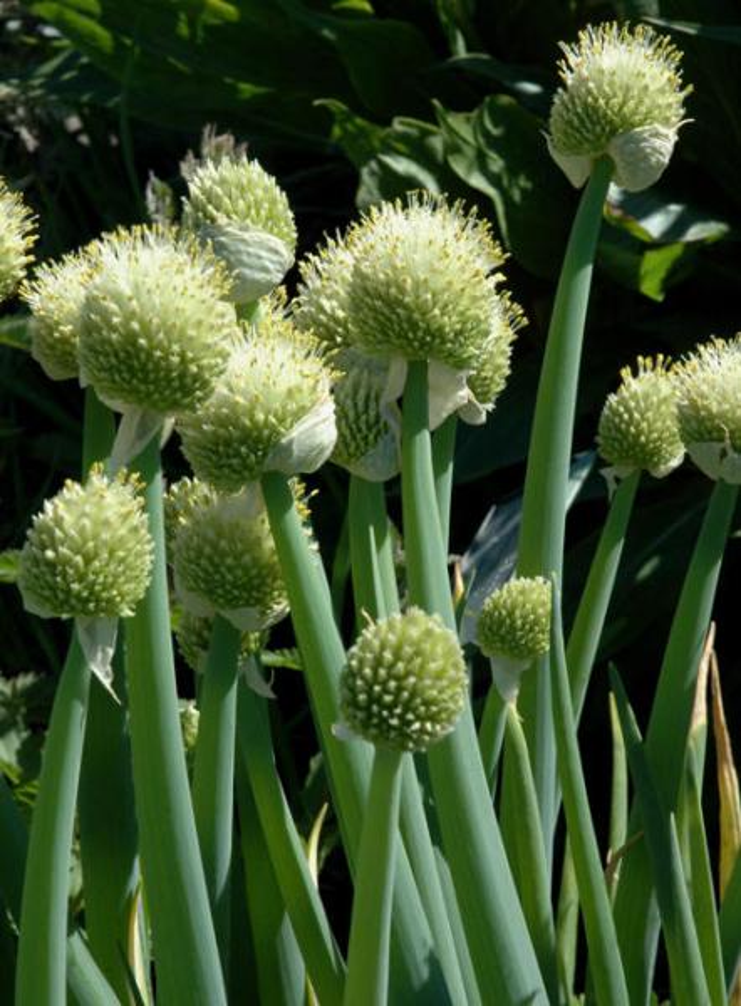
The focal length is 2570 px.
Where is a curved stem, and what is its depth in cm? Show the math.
Location: (555, 460)
Endpoints: (545, 837), (595, 163)
Size in the image = √((595 − 545)² + (837 − 163)²) = 676 px
True size ≈ 23.4 cm
Depth = focal length × true size ÷ size in the image = 2570 × 23.4 ÷ 676 = 89.0 cm
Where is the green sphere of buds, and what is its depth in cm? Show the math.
Location: (155, 322)
Endpoints: (153, 411), (156, 228)
Size in the image = √((156 − 153)² + (411 − 228)²) = 183 px
True size ≈ 5.3 cm
Depth = focal length × true size ÷ size in the image = 2570 × 5.3 ÷ 183 = 74.4 cm
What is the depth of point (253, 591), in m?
0.793
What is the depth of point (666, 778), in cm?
91.8
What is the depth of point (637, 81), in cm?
87.3
